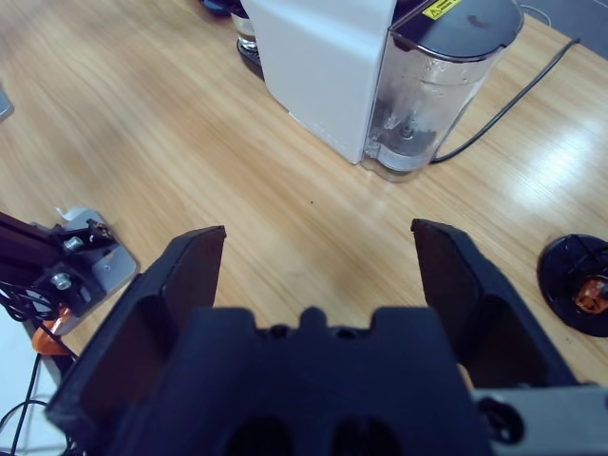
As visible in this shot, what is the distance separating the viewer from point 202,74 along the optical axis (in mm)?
422

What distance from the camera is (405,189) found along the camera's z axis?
1.135ft

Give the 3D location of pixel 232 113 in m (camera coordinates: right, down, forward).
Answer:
(-0.111, -0.180, 0.395)

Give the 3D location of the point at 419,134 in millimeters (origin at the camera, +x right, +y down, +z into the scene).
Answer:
(103, -103, 271)

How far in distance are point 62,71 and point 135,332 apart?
0.592 meters

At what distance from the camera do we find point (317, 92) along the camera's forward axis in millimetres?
307

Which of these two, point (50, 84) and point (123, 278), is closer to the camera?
point (123, 278)

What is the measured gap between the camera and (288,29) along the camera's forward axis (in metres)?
0.275

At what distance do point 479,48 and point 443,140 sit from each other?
0.110 m

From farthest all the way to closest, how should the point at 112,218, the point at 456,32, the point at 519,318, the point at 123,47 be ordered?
the point at 123,47
the point at 112,218
the point at 456,32
the point at 519,318

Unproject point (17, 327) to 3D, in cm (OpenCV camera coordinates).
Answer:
(-33.1, 9.6, 30.5)

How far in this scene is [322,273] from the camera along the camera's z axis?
1.029 ft

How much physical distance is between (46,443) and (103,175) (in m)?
0.306

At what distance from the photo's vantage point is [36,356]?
0.960 feet

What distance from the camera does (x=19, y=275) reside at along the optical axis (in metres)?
0.252

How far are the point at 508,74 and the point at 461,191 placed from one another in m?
0.217

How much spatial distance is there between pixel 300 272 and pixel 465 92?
0.734ft

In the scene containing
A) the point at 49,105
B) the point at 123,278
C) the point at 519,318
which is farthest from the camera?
the point at 49,105

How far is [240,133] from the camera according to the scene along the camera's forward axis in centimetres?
38.2

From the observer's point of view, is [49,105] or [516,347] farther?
[49,105]

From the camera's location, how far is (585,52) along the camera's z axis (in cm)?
41.3

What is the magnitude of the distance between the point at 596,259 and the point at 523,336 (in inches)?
13.48

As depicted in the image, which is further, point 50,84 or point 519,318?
point 50,84
